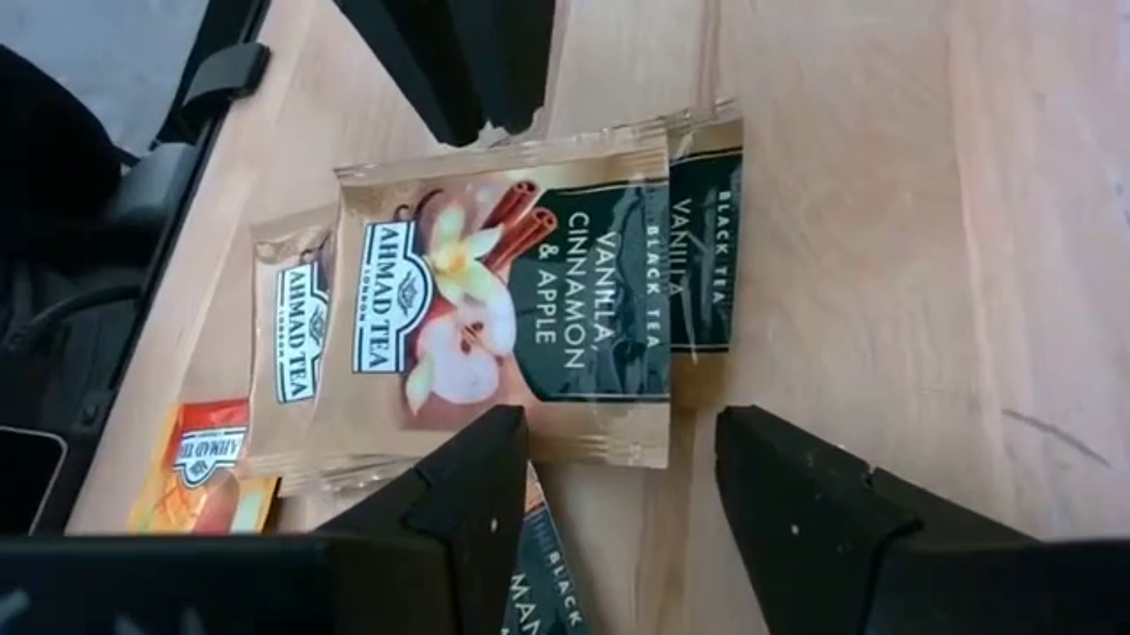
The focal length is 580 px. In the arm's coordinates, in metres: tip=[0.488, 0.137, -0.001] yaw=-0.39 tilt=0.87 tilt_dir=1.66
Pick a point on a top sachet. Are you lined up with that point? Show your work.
Top sachet: pixel (512, 290)
Going straight down, the gripper lands at: (624, 418)
Error right in the image: about -0.017 m
Error up in the image: about 0.025 m
Image right, in the arm's axes = (cos(yaw), sin(yaw)) = (cos(-0.39), sin(-0.39)) = (0.925, -0.380)
Image up, in the arm's axes = (-sin(yaw), cos(yaw)) = (0.380, 0.925)
Move = error right * image right + error up * image up = -0.017 * (0.925, -0.380) + 0.025 * (0.380, 0.925) = (-0.006, 0.030) m
Target = tip + move = (0.488, 0.137) + (-0.006, 0.030) = (0.482, 0.167) m
Length of the move = sqrt((-0.006)^2 + 0.030^2) = 0.031 m
Lined up (within 0.02 m)? 0.031 >= 0.02, so no
